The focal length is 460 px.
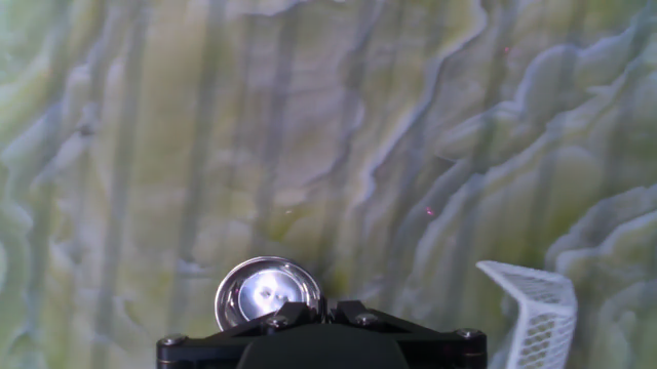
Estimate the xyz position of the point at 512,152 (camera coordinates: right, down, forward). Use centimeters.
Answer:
(10.6, -1.6, 27.1)

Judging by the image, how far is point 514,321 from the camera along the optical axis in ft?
0.93

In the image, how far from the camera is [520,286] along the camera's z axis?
0.24 m

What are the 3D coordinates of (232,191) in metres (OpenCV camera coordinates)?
(-0.056, 0.006, 0.264)

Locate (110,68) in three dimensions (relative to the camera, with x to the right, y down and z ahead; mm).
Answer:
(-120, -61, 252)

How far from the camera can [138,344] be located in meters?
0.27

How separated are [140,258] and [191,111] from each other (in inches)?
3.51

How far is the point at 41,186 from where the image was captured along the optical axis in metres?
0.26

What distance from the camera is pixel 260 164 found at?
0.863 ft

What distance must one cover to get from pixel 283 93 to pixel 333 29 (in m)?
0.04

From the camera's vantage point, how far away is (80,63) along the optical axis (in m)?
0.25

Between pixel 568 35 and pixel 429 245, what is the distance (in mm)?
144

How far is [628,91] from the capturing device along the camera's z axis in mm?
272

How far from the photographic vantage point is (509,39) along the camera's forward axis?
0.26 metres

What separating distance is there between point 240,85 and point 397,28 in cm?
9.3

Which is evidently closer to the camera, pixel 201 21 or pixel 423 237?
pixel 201 21

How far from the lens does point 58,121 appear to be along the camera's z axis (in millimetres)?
253

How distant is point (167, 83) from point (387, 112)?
0.12m

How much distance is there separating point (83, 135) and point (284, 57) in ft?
0.39
